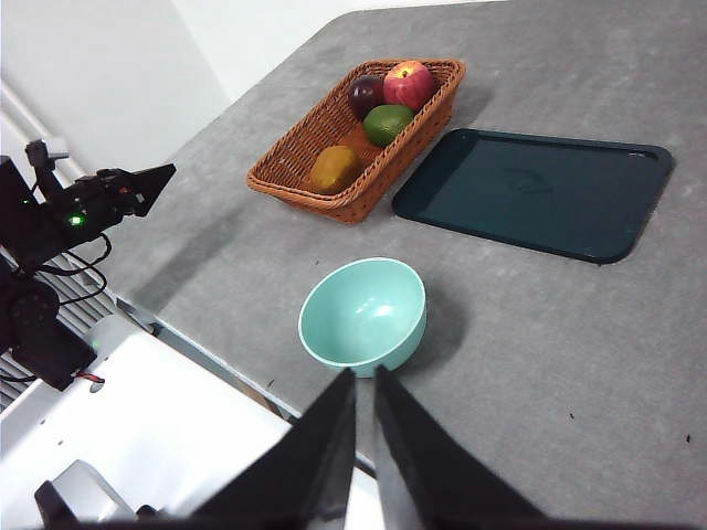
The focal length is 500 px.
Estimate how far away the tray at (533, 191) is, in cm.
54.3
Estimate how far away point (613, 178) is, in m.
0.51
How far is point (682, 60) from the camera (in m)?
0.61
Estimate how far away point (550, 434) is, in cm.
37.1
